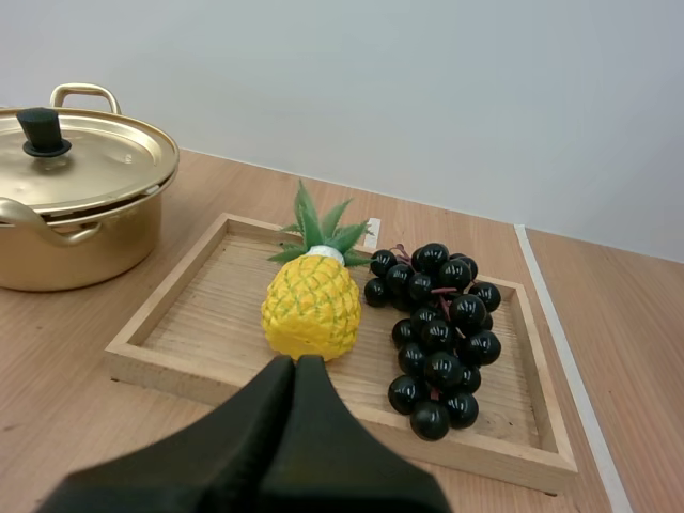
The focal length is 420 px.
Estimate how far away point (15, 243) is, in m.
0.24
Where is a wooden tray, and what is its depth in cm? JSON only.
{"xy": [193, 342], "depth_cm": 25.8}
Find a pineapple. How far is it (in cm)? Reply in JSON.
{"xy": [312, 307], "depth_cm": 22.6}
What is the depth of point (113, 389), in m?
0.23
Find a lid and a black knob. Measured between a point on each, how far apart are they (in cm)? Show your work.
Lid: at (67, 159), depth: about 27.9 cm
Black knob: at (39, 122), depth: about 26.2 cm
Offset in the image plane: about 2.1 cm
Depth offset = 27.9 - 26.2 = 1.7 cm
Distance = sqrt(offset in the image plane^2 + depth offset^2) = sqrt(2.1^2 + 1.7^2) = 2.7 cm
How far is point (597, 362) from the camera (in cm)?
31.7
